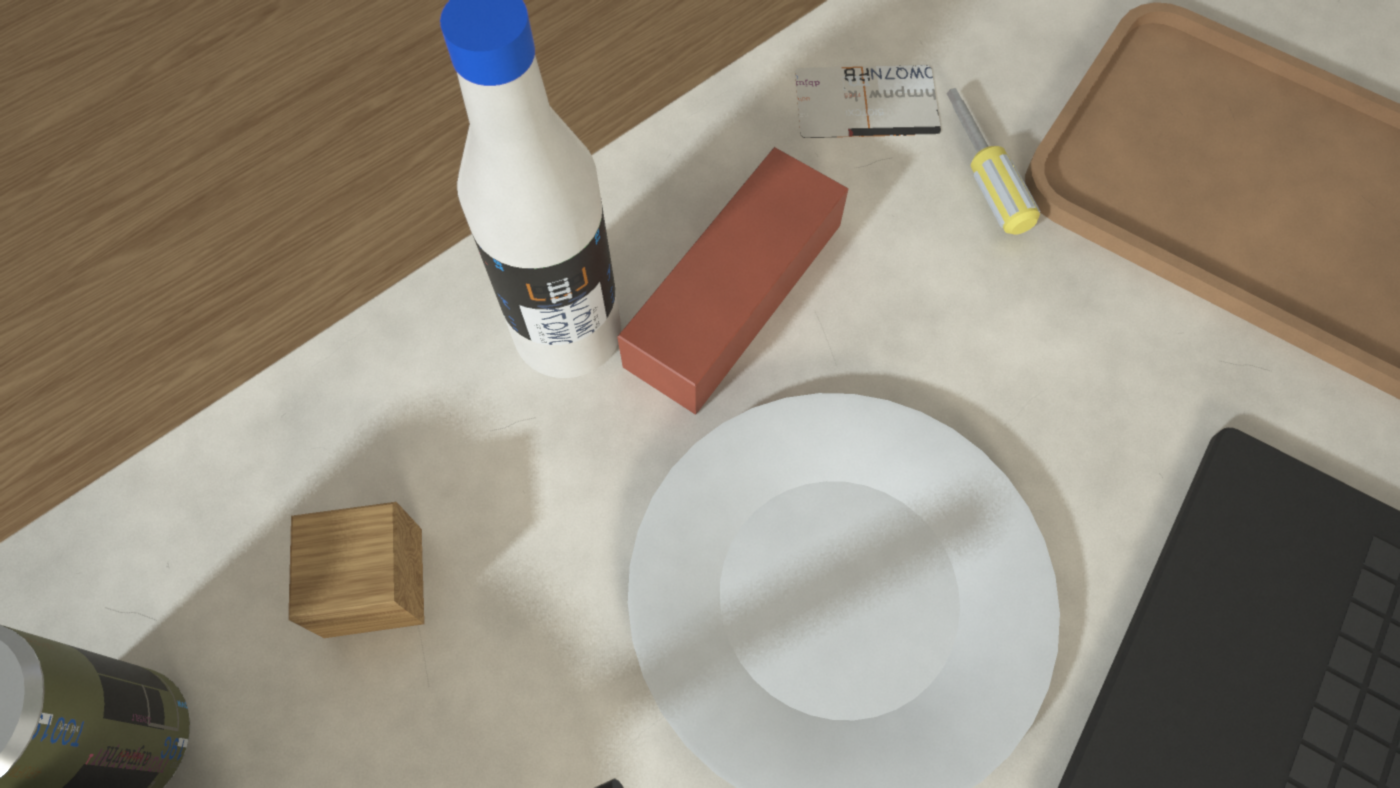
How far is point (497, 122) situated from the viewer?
1.211ft

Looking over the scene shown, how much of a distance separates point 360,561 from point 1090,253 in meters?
0.43

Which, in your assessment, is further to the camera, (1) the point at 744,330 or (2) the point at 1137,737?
(1) the point at 744,330

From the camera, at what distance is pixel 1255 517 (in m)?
0.50

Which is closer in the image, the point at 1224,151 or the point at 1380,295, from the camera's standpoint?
the point at 1380,295

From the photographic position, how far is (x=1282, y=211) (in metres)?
0.58

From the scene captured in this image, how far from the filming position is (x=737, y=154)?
601 millimetres

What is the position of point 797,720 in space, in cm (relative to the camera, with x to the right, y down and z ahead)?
(4.5, 15.2, 46.3)

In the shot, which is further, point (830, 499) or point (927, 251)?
point (927, 251)

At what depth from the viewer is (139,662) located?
18.92 inches

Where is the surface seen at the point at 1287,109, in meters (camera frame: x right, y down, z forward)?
(0.361, -0.175, 0.610)

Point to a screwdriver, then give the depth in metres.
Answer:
(997, 177), 0.568 metres

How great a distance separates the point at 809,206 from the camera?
1.771ft

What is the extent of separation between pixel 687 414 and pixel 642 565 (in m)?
0.09

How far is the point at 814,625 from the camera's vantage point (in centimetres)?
48.3

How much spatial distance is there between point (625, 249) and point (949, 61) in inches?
9.62

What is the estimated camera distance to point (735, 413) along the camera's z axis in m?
0.53

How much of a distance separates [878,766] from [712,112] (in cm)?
38.7
